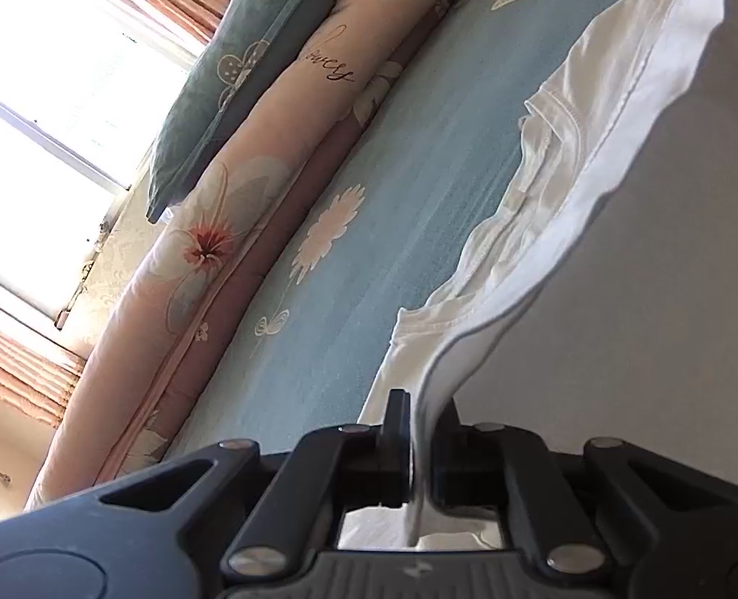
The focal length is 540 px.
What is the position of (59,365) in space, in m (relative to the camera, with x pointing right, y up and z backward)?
(-1.408, -0.310, -2.144)

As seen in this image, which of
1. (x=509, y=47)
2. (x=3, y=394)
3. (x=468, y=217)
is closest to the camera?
(x=468, y=217)

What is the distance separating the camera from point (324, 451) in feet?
0.319

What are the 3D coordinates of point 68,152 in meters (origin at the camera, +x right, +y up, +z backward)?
(-1.406, 0.657, -2.148)

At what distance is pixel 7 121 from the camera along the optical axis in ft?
6.610

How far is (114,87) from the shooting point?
217.8 cm

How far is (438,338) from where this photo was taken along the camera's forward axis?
323 millimetres

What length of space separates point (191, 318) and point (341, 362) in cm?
46.7

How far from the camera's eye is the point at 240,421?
1.880ft

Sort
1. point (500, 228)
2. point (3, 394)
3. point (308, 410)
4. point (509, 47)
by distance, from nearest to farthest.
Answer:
point (500, 228), point (308, 410), point (509, 47), point (3, 394)

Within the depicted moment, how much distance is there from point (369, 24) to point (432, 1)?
4.98 inches

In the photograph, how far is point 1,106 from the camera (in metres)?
1.983

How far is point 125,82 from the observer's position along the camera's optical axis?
2191 mm

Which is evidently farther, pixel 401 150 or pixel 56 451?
pixel 56 451

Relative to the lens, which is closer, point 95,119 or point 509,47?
point 509,47

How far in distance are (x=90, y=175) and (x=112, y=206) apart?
18.4cm

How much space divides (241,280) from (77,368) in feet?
5.953

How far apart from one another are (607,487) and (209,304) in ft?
2.606

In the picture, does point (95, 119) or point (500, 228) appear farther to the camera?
point (95, 119)

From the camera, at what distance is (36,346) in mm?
2123

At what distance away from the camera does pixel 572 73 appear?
1.085 feet

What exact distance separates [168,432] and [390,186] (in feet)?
1.869

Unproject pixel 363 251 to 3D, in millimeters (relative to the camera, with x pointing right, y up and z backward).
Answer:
(-5, 46, -516)
